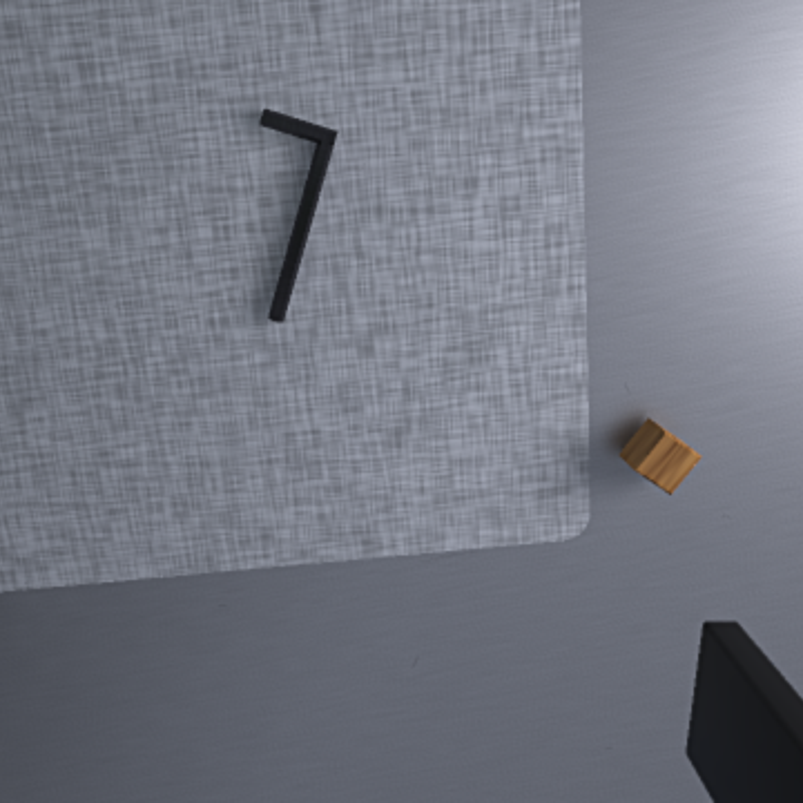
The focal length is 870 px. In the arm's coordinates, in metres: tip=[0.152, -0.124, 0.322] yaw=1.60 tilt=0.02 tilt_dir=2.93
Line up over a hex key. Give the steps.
Hex key: at (306, 199)
Spot straight below the gripper: (334, 342)
Error right in the image ≈ -0.011 m
Error up in the image ≈ 0.060 m
Image right, in the arm's axes = (cos(yaw), sin(yaw)) = (cos(1.60), sin(1.60)) = (-0.029, 1.000)
Image up, in the arm's axes = (-sin(yaw), cos(yaw)) = (-1.000, -0.029)
Move = error right · image right + error up · image up = -0.011 · (-0.029, 1.000) + 0.060 · (-1.000, -0.029) = (-0.060, -0.013) m
New position = tip + move = (0.152, -0.124) + (-0.060, -0.013) = (0.092, -0.137) m
Distance to move = √((-0.060)² + (-0.013)²) = 0.061 m
Lined up to begin with (within 0.02 m)? 0.061 ≥ 0.02, so no
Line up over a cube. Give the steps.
Cube: at (659, 456)
Spot straight below the gripper: (334, 342)
Error right in the image ≈ 0.139 m
Error up in the image ≈ -0.045 m
Image right, in the arm's axes = (cos(yaw), sin(yaw)) = (cos(1.60), sin(1.60)) = (-0.029, 1.000)
Image up, in the arm's axes = (-sin(yaw), cos(yaw)) = (-1.000, -0.029)
Move = error right · image right + error up · image up = 0.139 · (-0.029, 1.000) + (-0.045) · (-1.000, -0.029) = (0.041, 0.140) m
New position = tip + move = (0.152, -0.124) + (0.041, 0.140) = (0.193, 0.016) m
Distance to move = √(0.041² + 0.140²) = 0.146 m
Lined up to begin with (within 0.02 m)? 0.146 ≥ 0.02, so no
